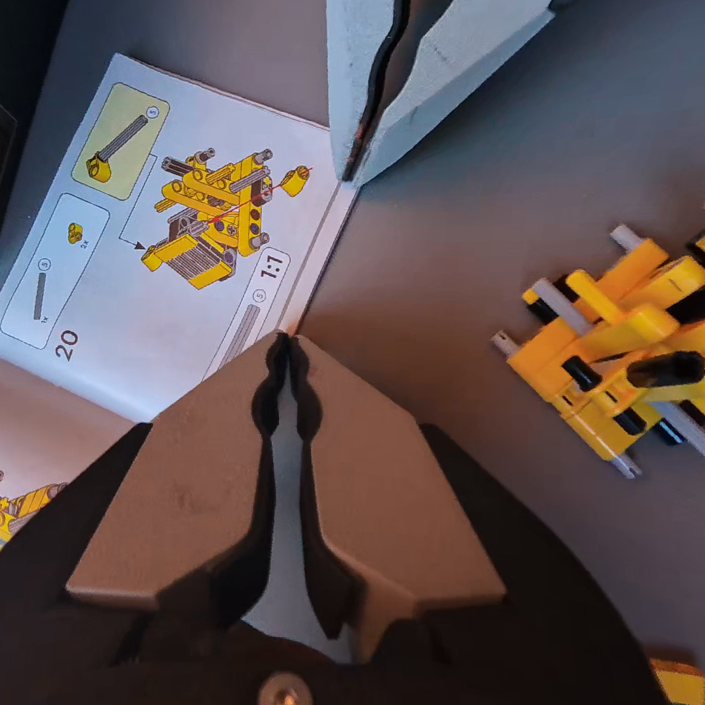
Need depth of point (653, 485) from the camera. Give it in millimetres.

150 millimeters

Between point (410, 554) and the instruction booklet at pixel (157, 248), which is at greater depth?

The instruction booklet at pixel (157, 248)

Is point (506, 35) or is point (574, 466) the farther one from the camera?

Point (574, 466)

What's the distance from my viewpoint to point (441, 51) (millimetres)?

126 millimeters

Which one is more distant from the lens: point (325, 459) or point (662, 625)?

Point (662, 625)

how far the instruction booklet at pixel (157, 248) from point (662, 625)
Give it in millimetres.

197 millimeters

